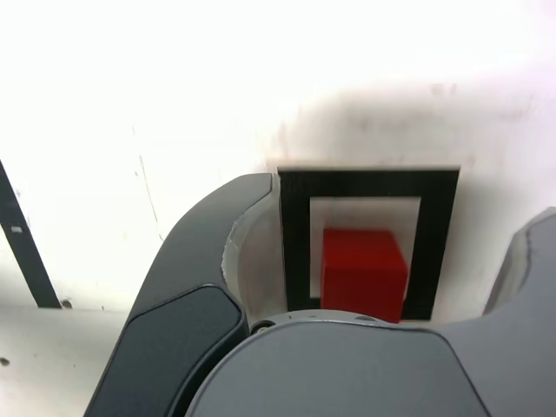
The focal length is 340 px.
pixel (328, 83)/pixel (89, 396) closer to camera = pixel (328, 83)
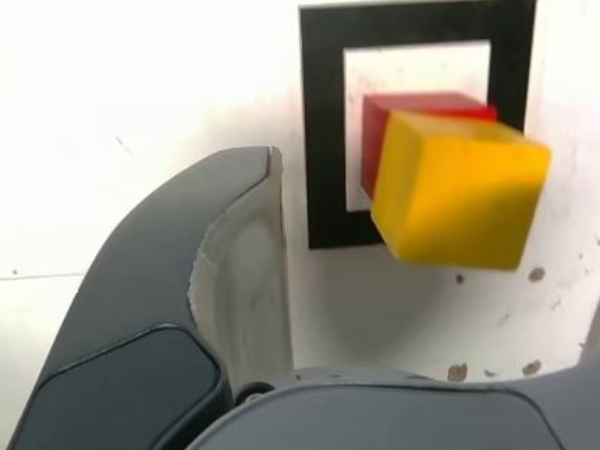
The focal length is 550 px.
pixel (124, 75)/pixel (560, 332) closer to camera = pixel (124, 75)
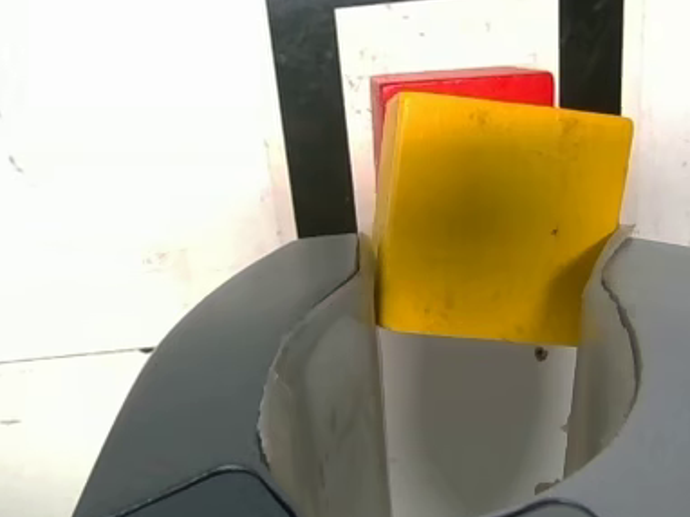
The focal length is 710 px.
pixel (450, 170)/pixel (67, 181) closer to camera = pixel (450, 170)
